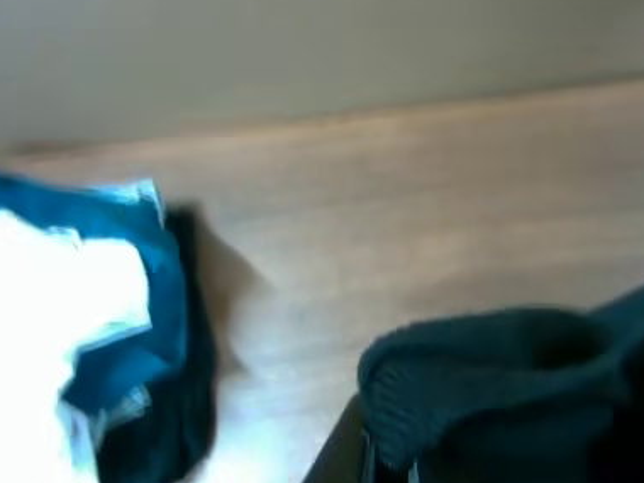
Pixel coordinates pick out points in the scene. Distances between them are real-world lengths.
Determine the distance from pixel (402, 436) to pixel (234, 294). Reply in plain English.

A string stretched from pixel (402, 436) to pixel (234, 294) would measure 442 millimeters.

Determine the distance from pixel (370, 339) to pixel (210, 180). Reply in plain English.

A string stretched from pixel (370, 339) to pixel (210, 180) would measure 224 millimeters.

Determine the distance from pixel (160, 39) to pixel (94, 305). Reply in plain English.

A string stretched from pixel (160, 39) to pixel (94, 305) would measure 211 millimeters.

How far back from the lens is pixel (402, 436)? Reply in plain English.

The z-distance from the camera to pixel (402, 436) is 76 millimeters.

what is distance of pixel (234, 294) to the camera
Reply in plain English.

The estimated depth of pixel (234, 294) from the camera is 508 millimeters.

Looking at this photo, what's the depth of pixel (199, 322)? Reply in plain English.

Along the camera's viewing axis, pixel (199, 322) is 492 millimeters out.

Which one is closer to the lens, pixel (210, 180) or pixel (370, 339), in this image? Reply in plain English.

Of pixel (210, 180) and pixel (370, 339), the one in front from the camera's view is pixel (370, 339).

